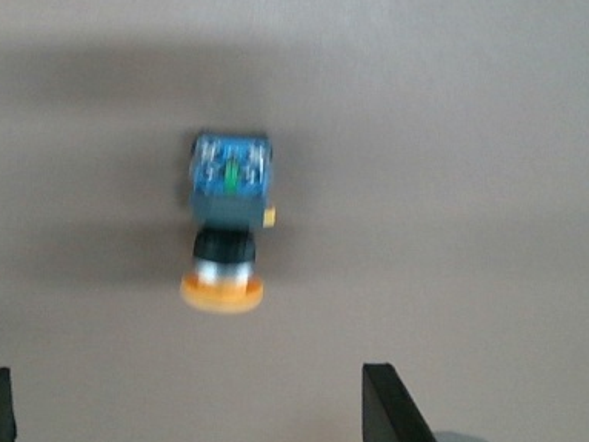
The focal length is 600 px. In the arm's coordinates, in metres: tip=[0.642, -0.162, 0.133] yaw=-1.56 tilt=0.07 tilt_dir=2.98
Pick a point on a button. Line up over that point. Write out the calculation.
Button: at (226, 219)
Going straight down, the gripper lands at: (203, 245)
Gap right in the image ≈ 0.011 m
Gap up in the image ≈ 0.012 m
Image right, in the arm's axes = (cos(yaw), sin(yaw)) = (cos(-1.56), sin(-1.56)) = (0.011, -1.000)
Image up, in the arm's axes = (-sin(yaw), cos(yaw)) = (1.000, 0.011)
Move = gap right × image right + gap up × image up = 0.011 × (0.011, -1.000) + 0.012 × (1.000, 0.011) = (0.012, -0.011) m
New position = tip + move = (0.642, -0.162) + (0.012, -0.011) = (0.654, -0.173) m
Distance to move = √(0.012² + (-0.011)²) = 0.016 m
Already lined up (within 0.02 m)? 0.016 < 0.02, so yes
